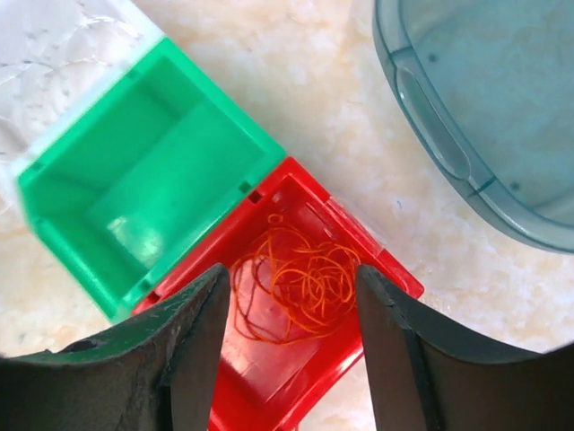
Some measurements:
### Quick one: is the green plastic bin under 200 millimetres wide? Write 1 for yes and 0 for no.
1

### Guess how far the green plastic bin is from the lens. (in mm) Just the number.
332

